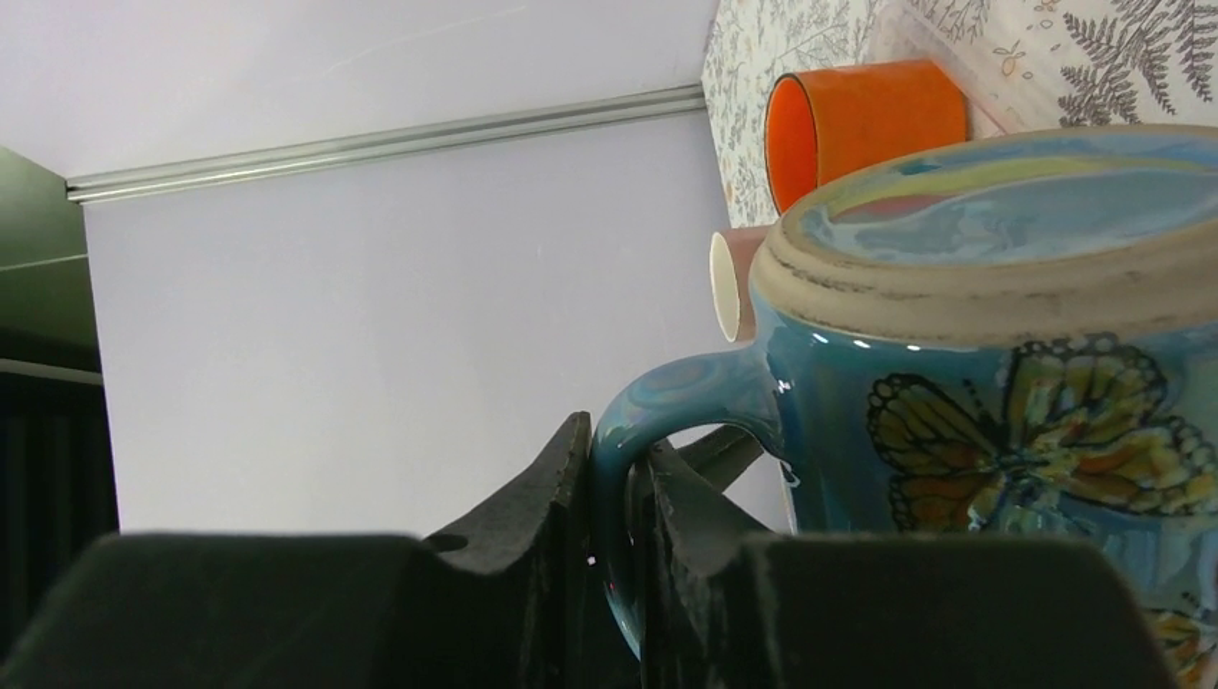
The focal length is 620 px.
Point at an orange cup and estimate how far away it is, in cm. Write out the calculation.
Pixel: (855, 122)
Opposite edges: (765, 150), (948, 79)
Size in the image = √((948 − 765)² + (150 − 79)²) = 196 px
Physical size ≈ 10.7 cm
Depth = focal length × physical size / size in the image = 620 × 10.7 / 196 = 33.8 cm
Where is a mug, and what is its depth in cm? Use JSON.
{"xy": [1006, 373], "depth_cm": 9.1}
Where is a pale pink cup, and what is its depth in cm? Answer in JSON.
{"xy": [733, 287], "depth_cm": 43.4}
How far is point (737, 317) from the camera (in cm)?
43.5
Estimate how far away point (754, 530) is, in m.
0.08
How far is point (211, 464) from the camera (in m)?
0.88
